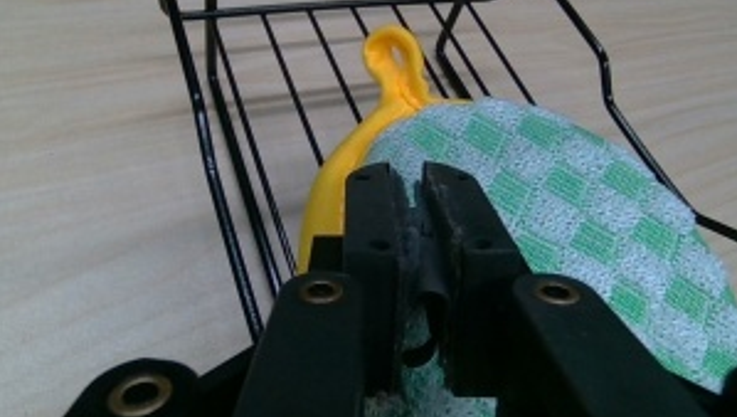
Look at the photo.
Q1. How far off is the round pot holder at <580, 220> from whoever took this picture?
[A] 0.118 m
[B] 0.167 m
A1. A

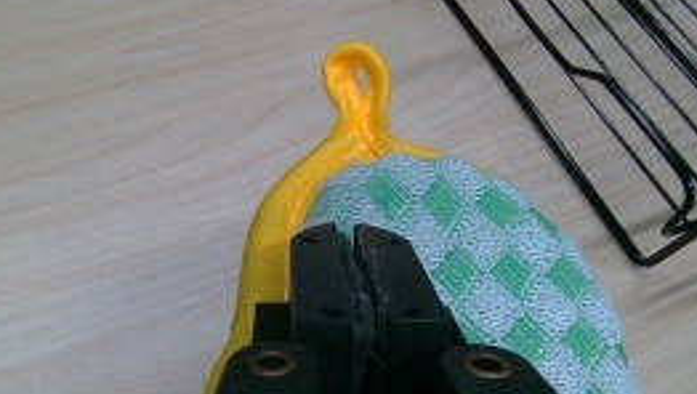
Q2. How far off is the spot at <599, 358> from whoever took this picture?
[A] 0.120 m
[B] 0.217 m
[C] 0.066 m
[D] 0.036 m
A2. A

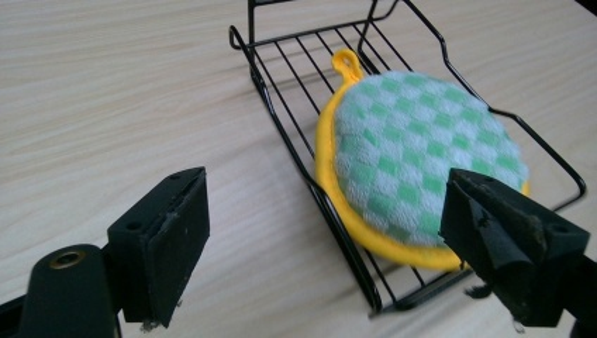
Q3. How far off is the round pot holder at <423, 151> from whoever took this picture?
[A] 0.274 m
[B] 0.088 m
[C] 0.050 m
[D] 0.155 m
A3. D

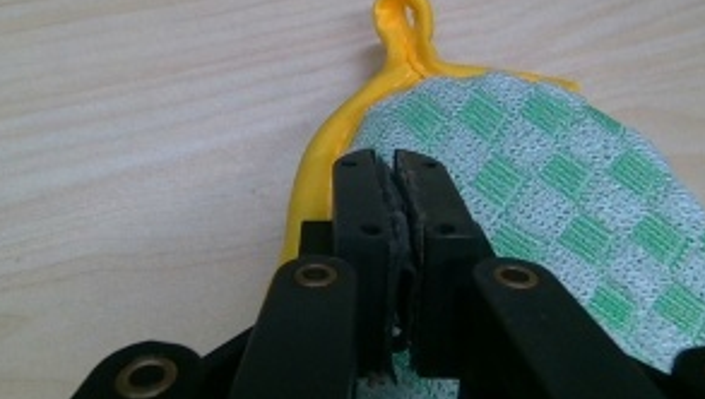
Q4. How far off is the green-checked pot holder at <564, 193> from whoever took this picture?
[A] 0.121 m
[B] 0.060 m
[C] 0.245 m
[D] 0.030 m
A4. A

